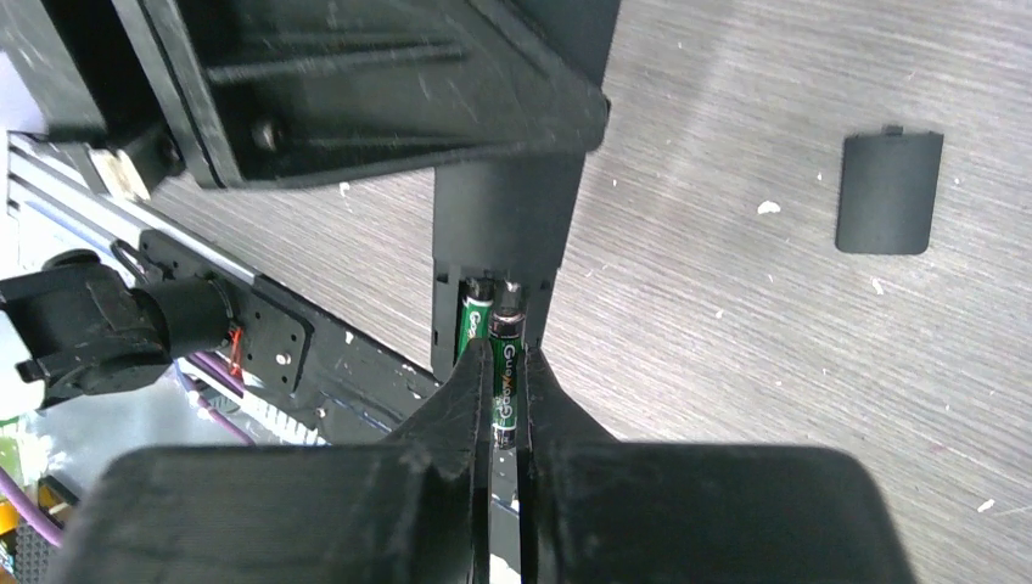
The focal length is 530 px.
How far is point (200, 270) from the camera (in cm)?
44.3
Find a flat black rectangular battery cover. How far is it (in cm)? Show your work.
Pixel: (889, 191)
Opposite edges: (883, 255), (894, 125)
Span in pixels = √((894 − 883)² + (255 − 125)²) = 130 px
Physical span ≈ 6.1 cm
Depth = focal length × physical span / span in pixels = 530 × 6.1 / 130 = 24.9 cm
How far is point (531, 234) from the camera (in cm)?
14.6
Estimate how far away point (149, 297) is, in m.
0.386
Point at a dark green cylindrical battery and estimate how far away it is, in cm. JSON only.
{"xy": [505, 332], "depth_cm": 13.8}
